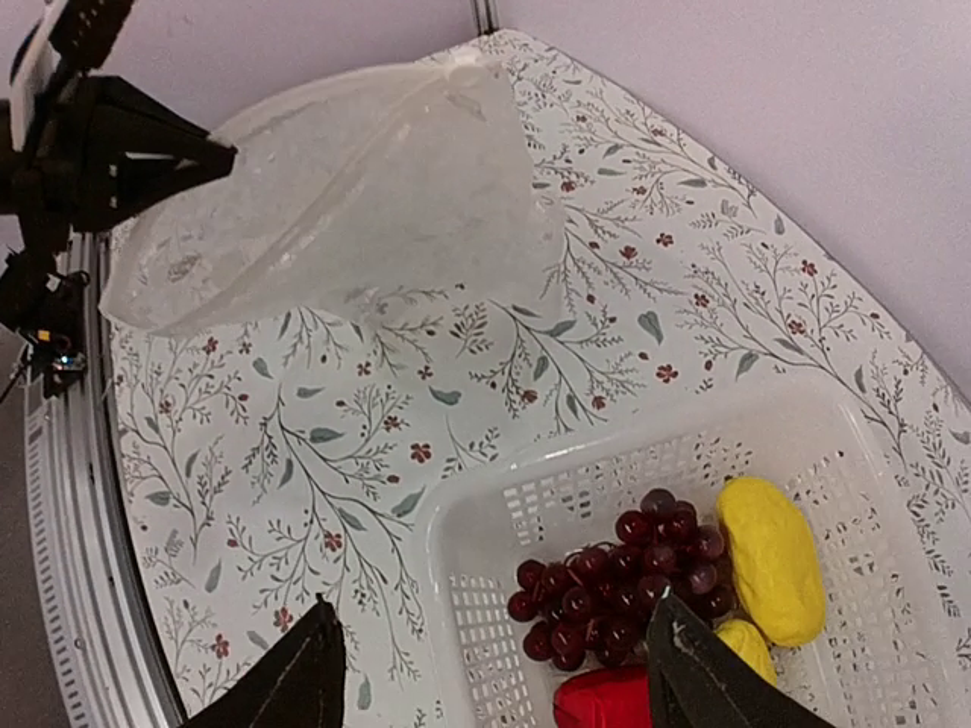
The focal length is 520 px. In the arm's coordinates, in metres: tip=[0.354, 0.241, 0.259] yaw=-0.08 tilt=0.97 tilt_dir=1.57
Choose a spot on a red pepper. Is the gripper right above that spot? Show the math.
Red pepper: at (604, 698)
Where the gripper would land: (534, 629)
Error right in the picture: about 0.037 m
Error up in the picture: about -0.042 m
Picture right, in the arm's axes = (cos(yaw), sin(yaw)) = (cos(-0.08), sin(-0.08)) = (0.997, -0.080)
Picture up, in the arm's axes = (-sin(yaw), cos(yaw)) = (0.080, 0.997)
Move = error right * picture right + error up * picture up = 0.037 * (0.997, -0.080) + (-0.042) * (0.080, 0.997) = (0.034, -0.045) m
New position = tip + move = (0.354, 0.241) + (0.034, -0.045) = (0.388, 0.196) m
Length of the move = sqrt(0.034^2 + (-0.045)^2) = 0.056 m
Lined up (within 0.02 m)? 0.056 >= 0.02, so no
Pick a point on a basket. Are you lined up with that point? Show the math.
Basket: at (882, 666)
Where the gripper would land: (534, 629)
Error right in the picture: about 0.214 m
Error up in the picture: about -0.060 m
Picture right, in the arm's axes = (cos(yaw), sin(yaw)) = (cos(-0.08), sin(-0.08)) = (0.997, -0.080)
Picture up, in the arm's axes = (-sin(yaw), cos(yaw)) = (0.080, 0.997)
Move = error right * picture right + error up * picture up = 0.214 * (0.997, -0.080) + (-0.060) * (0.080, 0.997) = (0.209, -0.077) m
New position = tip + move = (0.354, 0.241) + (0.209, -0.077) = (0.563, 0.164) m
Length of the move = sqrt(0.209^2 + (-0.077)^2) = 0.223 m
Lined up (within 0.02 m)? 0.223 >= 0.02, so no
